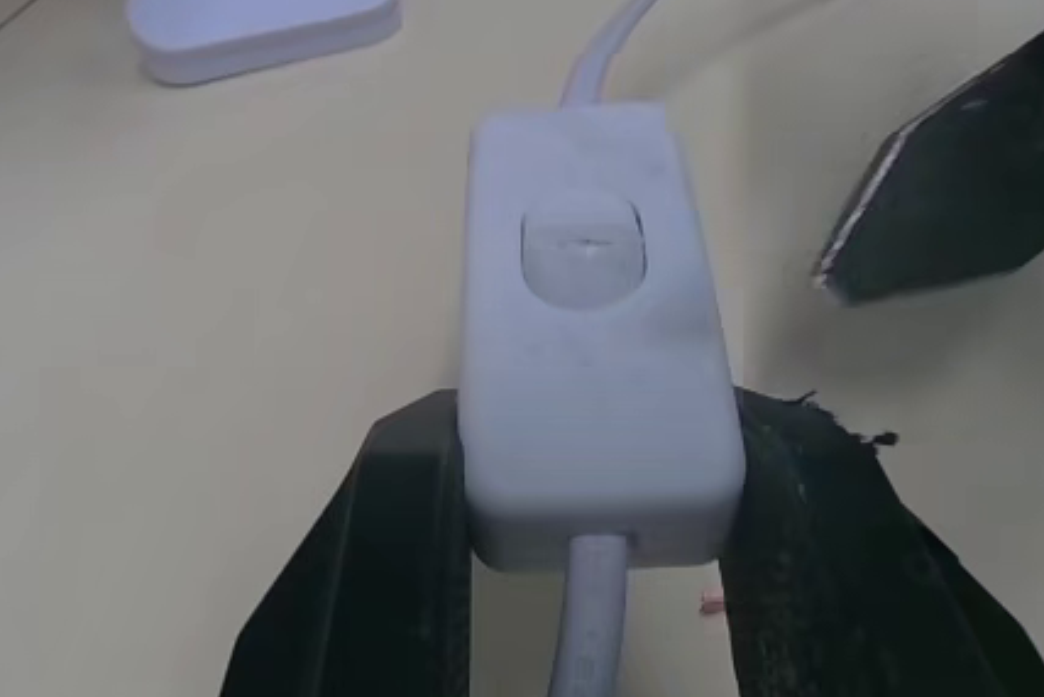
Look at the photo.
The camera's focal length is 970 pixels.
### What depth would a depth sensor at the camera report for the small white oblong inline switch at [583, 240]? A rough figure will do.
Roughly 10 cm

